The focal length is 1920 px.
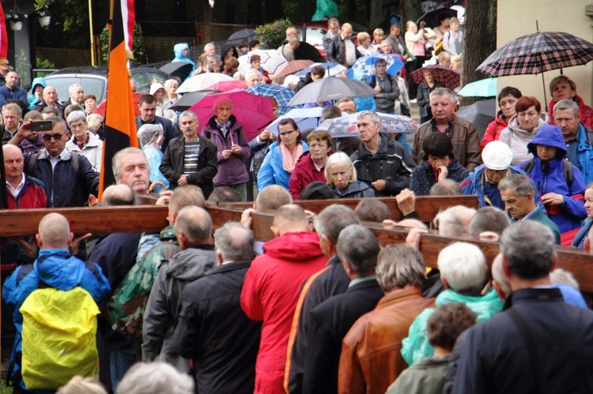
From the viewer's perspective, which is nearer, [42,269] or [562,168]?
[42,269]

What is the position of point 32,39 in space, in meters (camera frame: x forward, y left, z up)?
(54.03, 7.46, 4.46)

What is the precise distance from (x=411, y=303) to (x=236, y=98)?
18.6 m

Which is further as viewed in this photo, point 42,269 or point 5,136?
point 5,136

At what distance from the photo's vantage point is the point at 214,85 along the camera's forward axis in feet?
112

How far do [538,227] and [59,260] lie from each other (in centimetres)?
510

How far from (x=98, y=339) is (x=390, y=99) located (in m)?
21.8

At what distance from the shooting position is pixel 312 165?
58.5 feet

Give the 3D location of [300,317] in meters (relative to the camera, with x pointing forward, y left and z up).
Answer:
(10.16, -0.02, -0.64)

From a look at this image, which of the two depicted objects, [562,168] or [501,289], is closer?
[501,289]

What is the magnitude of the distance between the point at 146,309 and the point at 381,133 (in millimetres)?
7229

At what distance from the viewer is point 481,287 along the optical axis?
8508mm

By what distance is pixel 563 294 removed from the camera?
8195 millimetres

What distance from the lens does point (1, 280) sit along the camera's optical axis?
15.1 m

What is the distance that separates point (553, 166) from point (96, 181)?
183 inches

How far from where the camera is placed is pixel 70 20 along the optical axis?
71.1 m

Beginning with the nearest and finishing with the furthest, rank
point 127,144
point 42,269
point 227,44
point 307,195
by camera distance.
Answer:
point 42,269 → point 307,195 → point 127,144 → point 227,44

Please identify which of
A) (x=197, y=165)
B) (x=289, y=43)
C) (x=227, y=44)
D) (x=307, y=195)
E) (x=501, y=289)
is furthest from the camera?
(x=227, y=44)

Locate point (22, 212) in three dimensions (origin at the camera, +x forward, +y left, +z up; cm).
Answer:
(1232, 176, -10)

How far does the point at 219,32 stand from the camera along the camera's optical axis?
241ft

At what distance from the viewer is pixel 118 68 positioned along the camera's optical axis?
17531mm

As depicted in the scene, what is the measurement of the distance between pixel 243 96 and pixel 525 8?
5953 mm

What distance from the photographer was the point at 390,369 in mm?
9125
